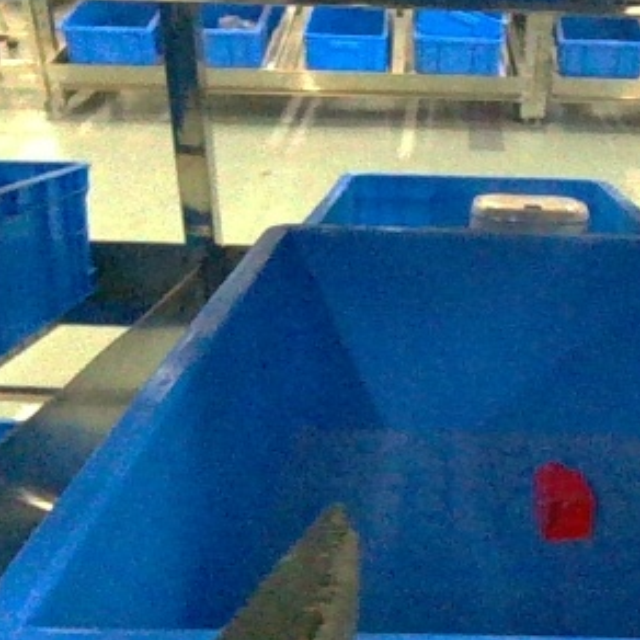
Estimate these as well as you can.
The span of the red block from edge to edge is 43 mm.
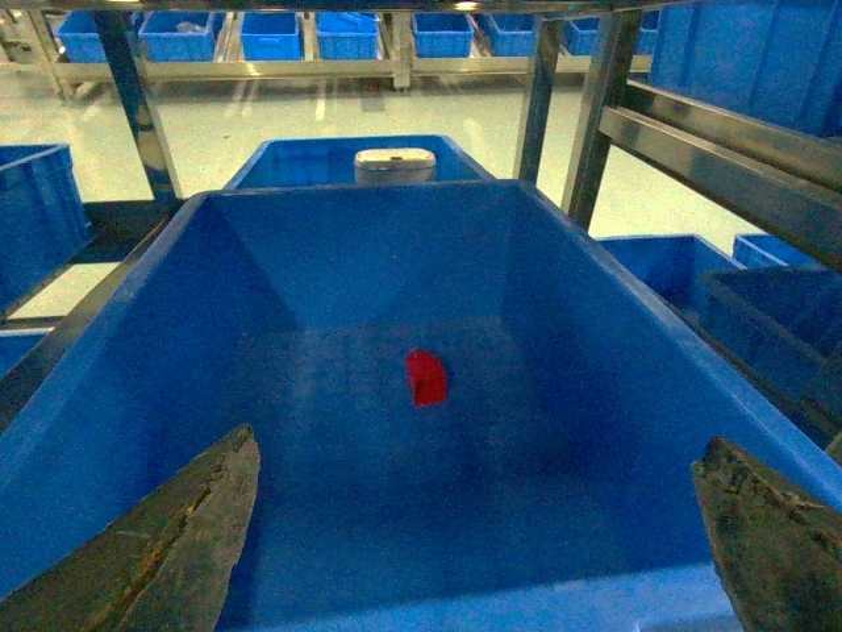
The span of the red cube from edge to edge is 40 mm.
